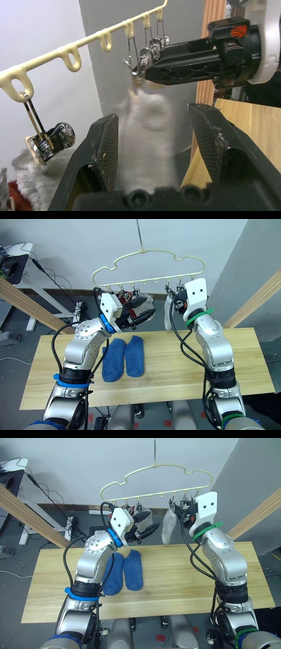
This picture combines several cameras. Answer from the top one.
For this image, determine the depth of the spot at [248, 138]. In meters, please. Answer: 0.069 m
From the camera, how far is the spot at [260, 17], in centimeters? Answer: 13.4 cm
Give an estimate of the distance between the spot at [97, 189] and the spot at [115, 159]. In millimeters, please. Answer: 21 mm
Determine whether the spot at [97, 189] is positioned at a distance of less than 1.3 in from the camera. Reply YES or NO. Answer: NO
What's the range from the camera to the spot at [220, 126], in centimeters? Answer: 7.4 cm
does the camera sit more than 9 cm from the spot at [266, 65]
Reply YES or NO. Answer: YES
